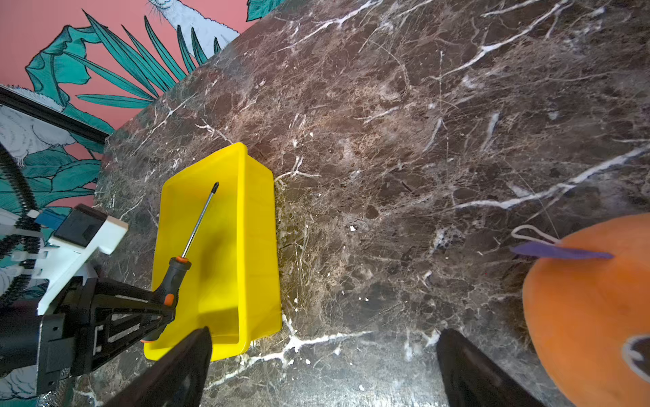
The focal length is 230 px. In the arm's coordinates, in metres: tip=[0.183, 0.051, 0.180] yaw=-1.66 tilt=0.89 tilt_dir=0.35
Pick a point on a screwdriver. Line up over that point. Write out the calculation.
Screwdriver: pixel (165, 294)
Going straight down, the gripper lands at: (396, 308)
Gap right in the picture ≈ -0.250 m
Gap up in the picture ≈ 0.015 m
Picture right, in the arm's axes = (cos(yaw), sin(yaw)) = (cos(-1.66), sin(-1.66)) = (-0.089, -0.996)
Picture up, in the arm's axes = (-sin(yaw), cos(yaw)) = (0.996, -0.089)
Move = gap right × picture right + gap up × picture up = -0.250 × (-0.089, -0.996) + 0.015 × (0.996, -0.089) = (0.037, 0.248) m
Goal = tip + move = (0.183, 0.051) + (0.037, 0.248) = (0.220, 0.299) m
Length of the move = √(0.037² + 0.248²) = 0.251 m
Lined up already (within 0.02 m)? 0.251 ≥ 0.02, so no
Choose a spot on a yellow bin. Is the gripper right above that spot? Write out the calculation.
Yellow bin: pixel (229, 294)
Going straight down, the gripper lands at: (396, 308)
Gap right in the picture ≈ -0.243 m
Gap up in the picture ≈ 0.012 m
Picture right, in the arm's axes = (cos(yaw), sin(yaw)) = (cos(-1.66), sin(-1.66)) = (-0.089, -0.996)
Picture up, in the arm's axes = (-sin(yaw), cos(yaw)) = (0.996, -0.089)
Move = gap right × picture right + gap up × picture up = -0.243 × (-0.089, -0.996) + 0.012 × (0.996, -0.089) = (0.034, 0.241) m
Goal = tip + move = (0.183, 0.051) + (0.034, 0.241) = (0.217, 0.292) m
Length of the move = √(0.034² + 0.241²) = 0.243 m
Lined up (within 0.02 m)? 0.243 ≥ 0.02, so no
